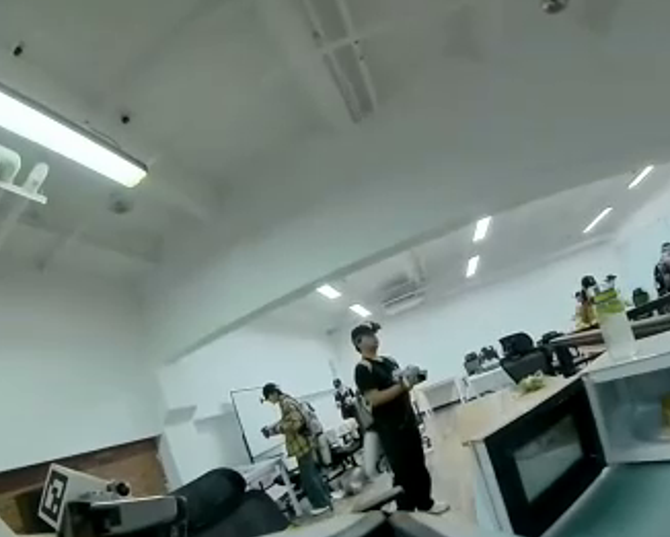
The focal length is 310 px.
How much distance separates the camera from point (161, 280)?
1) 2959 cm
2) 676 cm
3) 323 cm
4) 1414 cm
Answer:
3) 323 cm
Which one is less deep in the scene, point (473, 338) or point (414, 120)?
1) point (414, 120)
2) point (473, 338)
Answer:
1) point (414, 120)
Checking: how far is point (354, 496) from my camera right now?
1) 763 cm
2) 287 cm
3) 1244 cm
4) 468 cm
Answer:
2) 287 cm
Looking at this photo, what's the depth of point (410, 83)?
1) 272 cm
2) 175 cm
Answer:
1) 272 cm
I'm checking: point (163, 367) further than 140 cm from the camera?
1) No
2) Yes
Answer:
2) Yes
